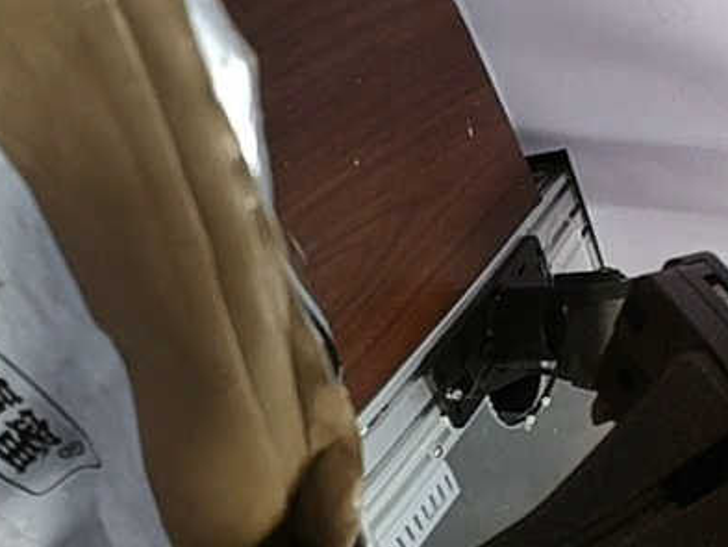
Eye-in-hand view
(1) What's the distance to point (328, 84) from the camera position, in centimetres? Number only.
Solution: 42.8
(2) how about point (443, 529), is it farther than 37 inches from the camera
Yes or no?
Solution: No
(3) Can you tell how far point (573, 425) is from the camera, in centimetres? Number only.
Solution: 63.9
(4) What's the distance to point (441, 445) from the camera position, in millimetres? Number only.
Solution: 485
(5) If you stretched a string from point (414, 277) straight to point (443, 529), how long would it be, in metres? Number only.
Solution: 0.208
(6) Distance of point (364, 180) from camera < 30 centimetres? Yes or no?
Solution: No
